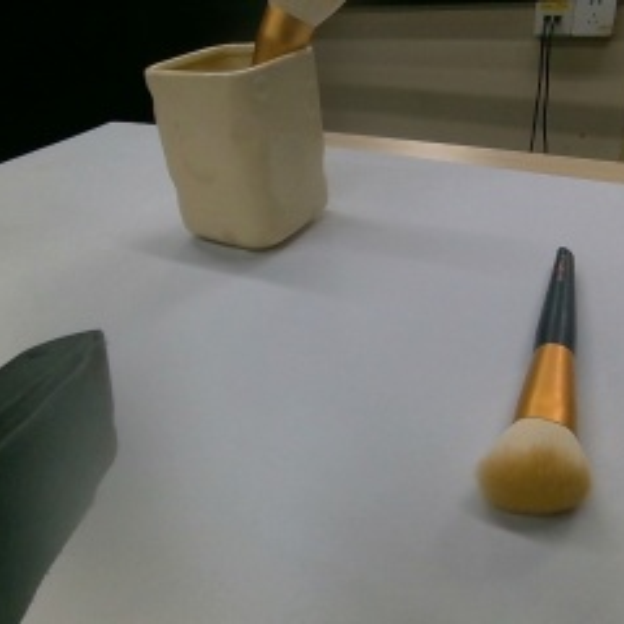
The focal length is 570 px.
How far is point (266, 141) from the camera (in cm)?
31.9
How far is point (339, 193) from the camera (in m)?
0.425
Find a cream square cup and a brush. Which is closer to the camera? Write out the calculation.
Cream square cup: at (237, 110), depth ≈ 30.3 cm
Brush: at (531, 471), depth ≈ 17.5 cm
Comparison: 17.5 < 30.3
Answer: brush
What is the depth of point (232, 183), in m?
0.327
